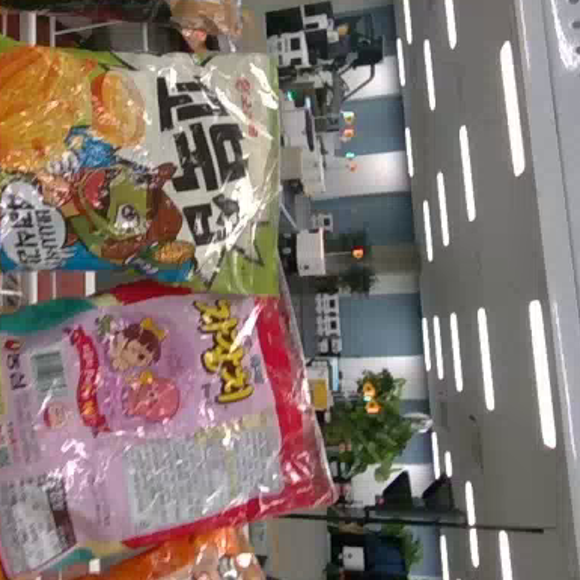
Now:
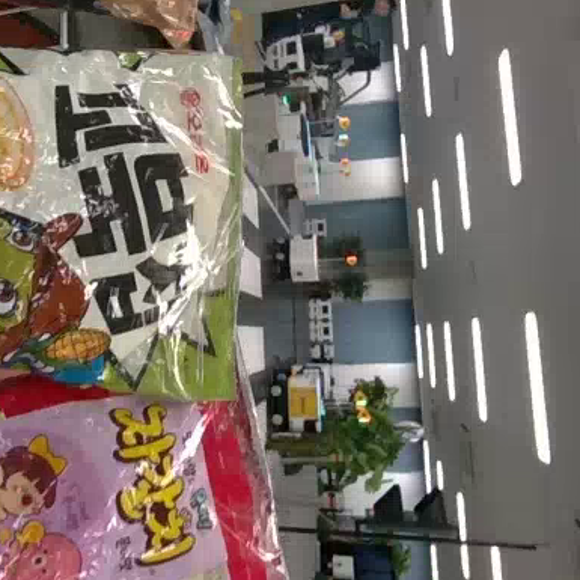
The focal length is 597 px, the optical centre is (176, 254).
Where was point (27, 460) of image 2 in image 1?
[140, 332]
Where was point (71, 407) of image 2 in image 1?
[166, 299]
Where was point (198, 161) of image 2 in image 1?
[250, 129]
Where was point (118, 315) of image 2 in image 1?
[200, 232]
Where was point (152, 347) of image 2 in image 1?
[221, 258]
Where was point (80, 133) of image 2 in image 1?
[174, 109]
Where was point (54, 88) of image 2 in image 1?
[156, 79]
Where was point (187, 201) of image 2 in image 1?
[244, 156]
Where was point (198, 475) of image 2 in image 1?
[254, 346]
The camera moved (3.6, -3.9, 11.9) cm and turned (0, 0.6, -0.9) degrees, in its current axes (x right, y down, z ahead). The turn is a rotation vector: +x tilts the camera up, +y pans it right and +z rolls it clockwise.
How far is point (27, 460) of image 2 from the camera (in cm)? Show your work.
Same point in image 1: (140, 332)
Lens distortion: small
With the camera's turn undone = (140, 332) rotated by (0, -0.6, 0.9) degrees = (132, 331)
Disparity in y = 331 - 460 = -129 px
Pixels from centre = 331 - 254 = 77 px
Depth = (focal length * move down - pixels from centre * move ahead) / disparity = (597 * (-3.9) - 77 * 11.9) / (-129) = (-2328.3 - 916.3) / (-129) = -3244.6 / (-129) = 25.2 cm
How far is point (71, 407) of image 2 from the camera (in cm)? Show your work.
Same point in image 1: (166, 299)
Lens distortion: small
With the camera's turn undone = (166, 299) rotated by (0, -0.6, 0.9) degrees = (159, 299)
Disparity in y = 299 - 407 = -108 px
Pixels from centre = 299 - 254 = 45 px
Depth = (focal length * move down - pixels from centre * move ahead) / disparity = (597 * (-3.9) - 45 * 11.9) / (-108) = (-2328.3 - 535.5) / (-108) = -2863.8 / (-108) = 26.5 cm
